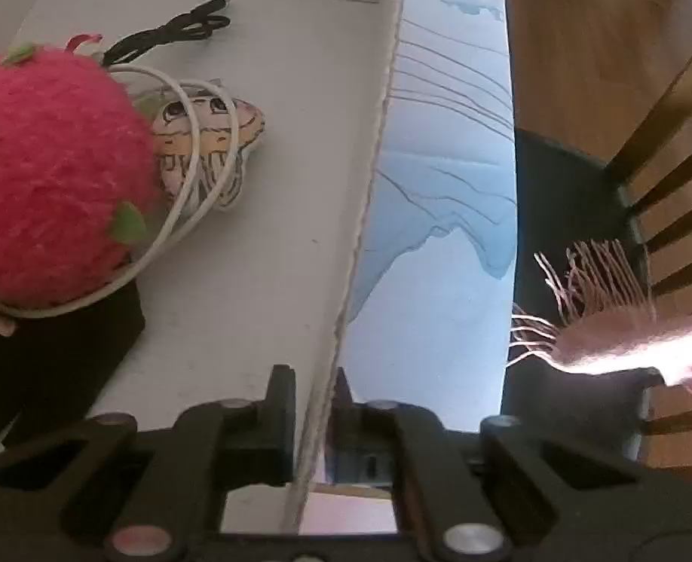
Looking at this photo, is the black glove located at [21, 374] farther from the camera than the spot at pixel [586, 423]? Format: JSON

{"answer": false}

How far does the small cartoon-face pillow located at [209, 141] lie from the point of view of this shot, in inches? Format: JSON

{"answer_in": 8.1}

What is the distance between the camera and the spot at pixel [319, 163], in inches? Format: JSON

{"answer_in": 9.5}

